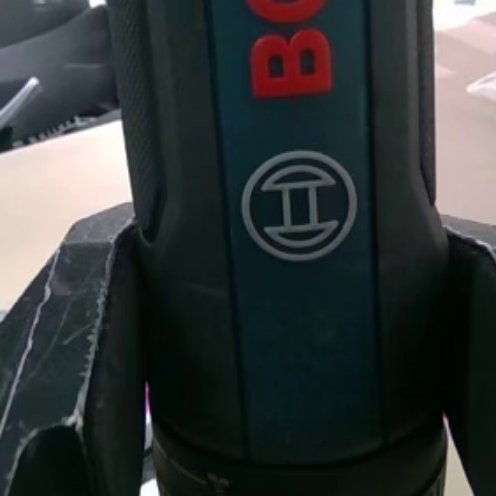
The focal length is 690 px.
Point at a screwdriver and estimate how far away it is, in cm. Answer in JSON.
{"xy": [273, 83], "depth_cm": 6.7}
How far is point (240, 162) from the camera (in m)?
0.068
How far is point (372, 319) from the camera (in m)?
0.074
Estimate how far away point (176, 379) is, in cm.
7.9
